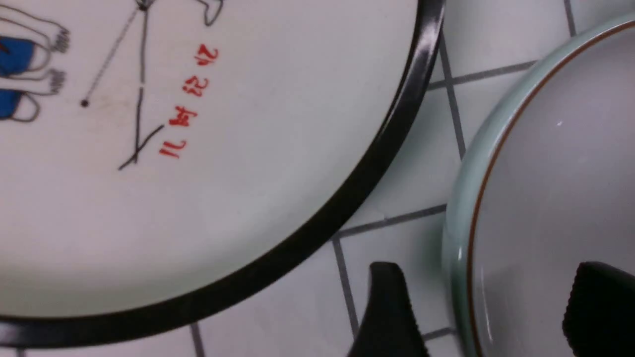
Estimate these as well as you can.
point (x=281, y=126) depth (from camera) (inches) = 5.2
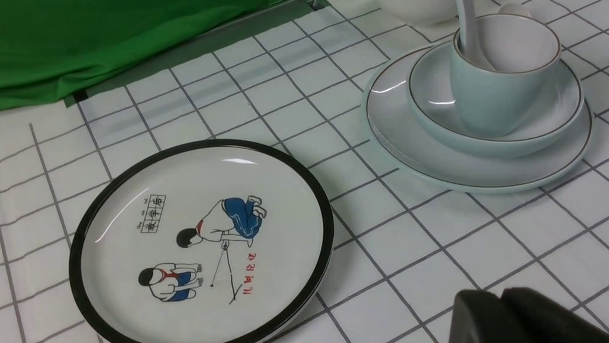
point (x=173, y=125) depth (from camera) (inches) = 19.1
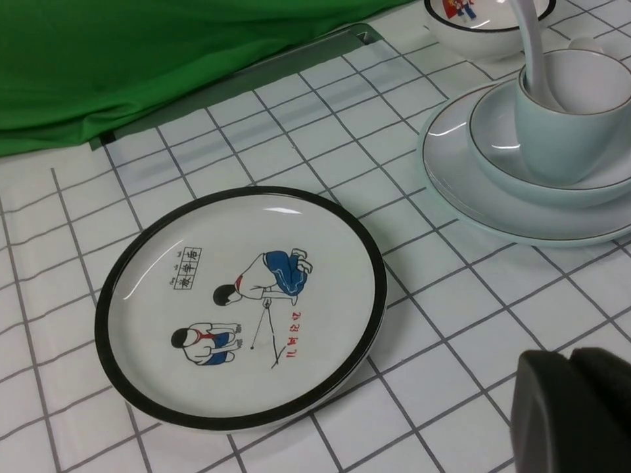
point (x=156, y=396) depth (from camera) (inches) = 13.7
